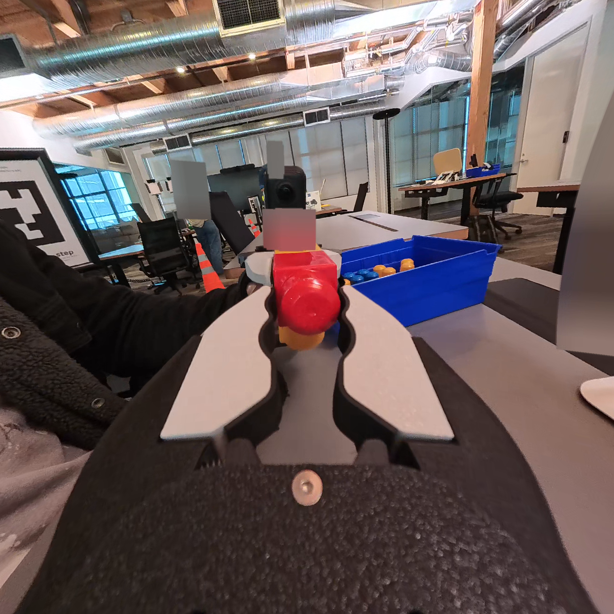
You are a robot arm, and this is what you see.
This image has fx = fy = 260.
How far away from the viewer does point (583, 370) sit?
0.29 m.
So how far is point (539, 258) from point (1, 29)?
6.29 m.
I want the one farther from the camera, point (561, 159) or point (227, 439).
Point (561, 159).
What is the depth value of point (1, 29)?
2.85 m.
